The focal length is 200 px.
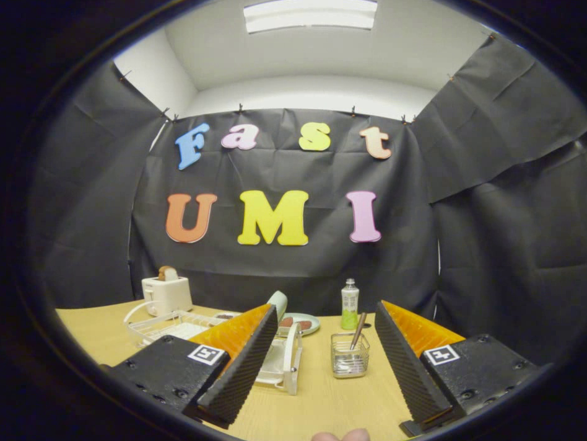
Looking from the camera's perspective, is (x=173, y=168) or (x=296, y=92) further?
(x=296, y=92)

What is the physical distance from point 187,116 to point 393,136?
1545mm

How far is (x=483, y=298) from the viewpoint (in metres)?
0.47

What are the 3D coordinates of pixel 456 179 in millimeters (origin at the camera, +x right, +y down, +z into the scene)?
(800, -251, 736)

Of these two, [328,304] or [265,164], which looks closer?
[328,304]

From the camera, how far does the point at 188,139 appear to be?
1111 millimetres

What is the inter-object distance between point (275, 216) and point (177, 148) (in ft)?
2.94

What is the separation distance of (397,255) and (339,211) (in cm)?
41.4

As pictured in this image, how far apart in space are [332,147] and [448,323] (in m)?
1.35

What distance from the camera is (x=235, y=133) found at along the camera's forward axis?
3.736 ft

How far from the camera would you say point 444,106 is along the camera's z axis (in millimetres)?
725

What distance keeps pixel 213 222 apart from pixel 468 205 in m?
1.28

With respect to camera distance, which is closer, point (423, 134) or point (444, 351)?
point (444, 351)

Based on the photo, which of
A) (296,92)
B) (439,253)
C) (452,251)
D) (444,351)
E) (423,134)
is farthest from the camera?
(296,92)

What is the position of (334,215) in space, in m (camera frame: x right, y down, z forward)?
(0.210, -0.030, 1.013)

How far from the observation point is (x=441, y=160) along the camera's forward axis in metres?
0.85

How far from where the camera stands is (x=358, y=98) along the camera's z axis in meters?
1.42

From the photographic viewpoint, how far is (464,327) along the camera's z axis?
51.7cm

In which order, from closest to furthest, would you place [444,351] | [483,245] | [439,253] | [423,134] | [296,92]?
[444,351]
[483,245]
[439,253]
[423,134]
[296,92]

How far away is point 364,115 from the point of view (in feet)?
4.06

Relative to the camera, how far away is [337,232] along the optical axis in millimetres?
982

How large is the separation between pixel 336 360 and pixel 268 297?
25.51 inches

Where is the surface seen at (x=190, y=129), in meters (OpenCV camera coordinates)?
(-0.768, -0.728, 1.128)
